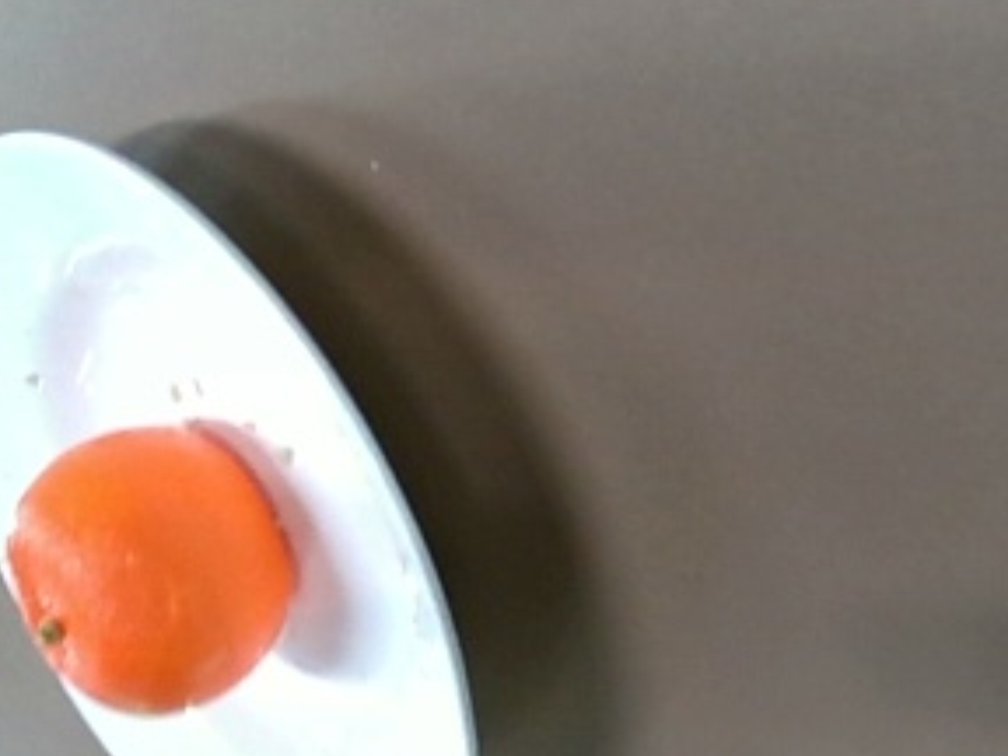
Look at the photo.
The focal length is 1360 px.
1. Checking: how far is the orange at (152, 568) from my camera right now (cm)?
32
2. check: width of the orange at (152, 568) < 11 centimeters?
Yes
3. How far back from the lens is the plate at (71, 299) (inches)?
14
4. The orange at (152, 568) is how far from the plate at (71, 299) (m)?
0.08
